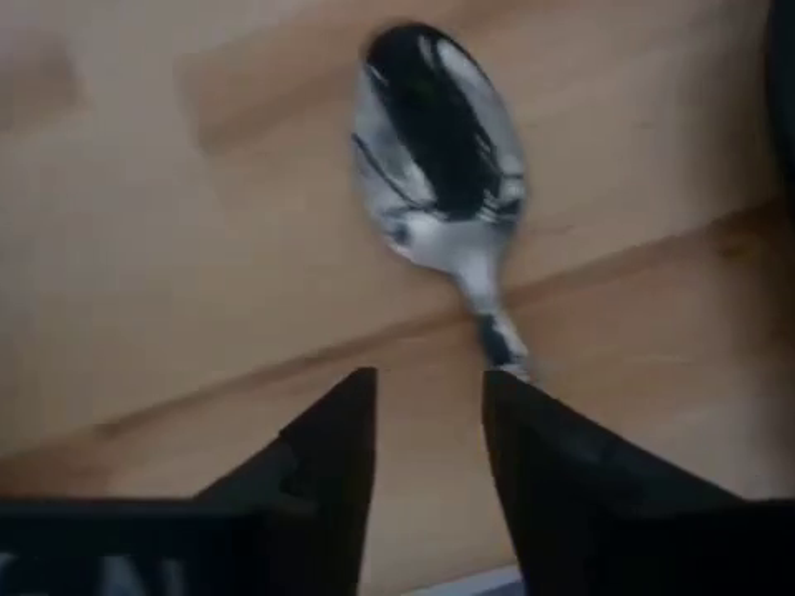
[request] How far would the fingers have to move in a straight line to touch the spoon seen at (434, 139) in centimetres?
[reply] 6
